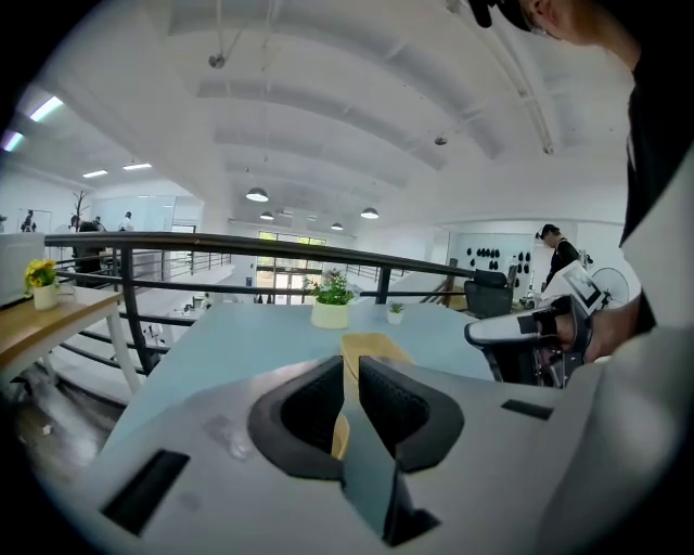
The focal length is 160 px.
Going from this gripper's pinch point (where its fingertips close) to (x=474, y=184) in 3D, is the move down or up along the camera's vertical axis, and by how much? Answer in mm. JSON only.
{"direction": "up", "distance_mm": 2086}

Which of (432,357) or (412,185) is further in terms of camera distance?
(412,185)

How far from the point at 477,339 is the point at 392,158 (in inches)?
182.40

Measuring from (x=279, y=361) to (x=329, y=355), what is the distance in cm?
11.0

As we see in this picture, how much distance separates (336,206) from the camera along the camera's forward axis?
610.9cm

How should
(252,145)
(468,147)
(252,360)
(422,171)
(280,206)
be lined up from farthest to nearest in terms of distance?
(280,206)
(422,171)
(252,145)
(468,147)
(252,360)

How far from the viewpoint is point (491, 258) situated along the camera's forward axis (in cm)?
388.4

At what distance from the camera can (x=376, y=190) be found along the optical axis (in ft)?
16.42

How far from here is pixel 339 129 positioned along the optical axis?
278.6cm

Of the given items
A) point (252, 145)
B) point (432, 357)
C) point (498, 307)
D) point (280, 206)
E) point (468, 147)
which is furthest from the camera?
point (280, 206)

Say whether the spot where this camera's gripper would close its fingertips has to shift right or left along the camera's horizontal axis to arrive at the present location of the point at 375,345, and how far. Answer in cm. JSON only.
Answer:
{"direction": "right", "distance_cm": 5.3}

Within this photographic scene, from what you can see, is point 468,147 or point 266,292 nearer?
point 266,292

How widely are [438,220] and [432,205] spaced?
1.623 ft

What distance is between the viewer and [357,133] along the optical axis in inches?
112.77

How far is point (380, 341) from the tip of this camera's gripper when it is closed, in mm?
273

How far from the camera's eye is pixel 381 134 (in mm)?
2752

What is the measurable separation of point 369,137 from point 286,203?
381.6 cm

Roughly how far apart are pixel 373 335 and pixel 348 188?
5.54 meters

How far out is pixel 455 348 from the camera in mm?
420

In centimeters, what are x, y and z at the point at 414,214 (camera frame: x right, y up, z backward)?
(192.3, 182.4, -447.4)

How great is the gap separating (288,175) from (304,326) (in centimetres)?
526.2

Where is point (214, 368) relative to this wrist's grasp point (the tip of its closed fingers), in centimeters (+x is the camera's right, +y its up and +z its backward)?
(-25.8, -11.8, -11.9)

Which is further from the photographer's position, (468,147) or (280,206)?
(280,206)

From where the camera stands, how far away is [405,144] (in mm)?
2962

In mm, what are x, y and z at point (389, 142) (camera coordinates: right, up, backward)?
(872, 2884, -2911)

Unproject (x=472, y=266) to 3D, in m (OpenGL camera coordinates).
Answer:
(3.845, 0.308, -4.437)

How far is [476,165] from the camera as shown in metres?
2.72
